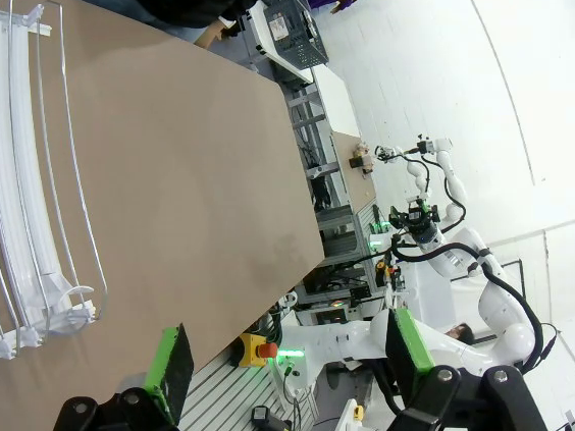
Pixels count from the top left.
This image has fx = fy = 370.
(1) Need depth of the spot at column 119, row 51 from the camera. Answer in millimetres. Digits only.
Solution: 505
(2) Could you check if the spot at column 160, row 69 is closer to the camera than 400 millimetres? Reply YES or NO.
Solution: NO
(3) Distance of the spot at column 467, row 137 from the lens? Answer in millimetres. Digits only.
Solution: 3343
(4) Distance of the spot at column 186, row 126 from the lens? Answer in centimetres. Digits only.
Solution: 64.1
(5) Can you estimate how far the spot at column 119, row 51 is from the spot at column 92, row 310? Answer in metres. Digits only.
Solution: 0.394
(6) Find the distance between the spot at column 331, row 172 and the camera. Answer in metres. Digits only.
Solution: 2.840
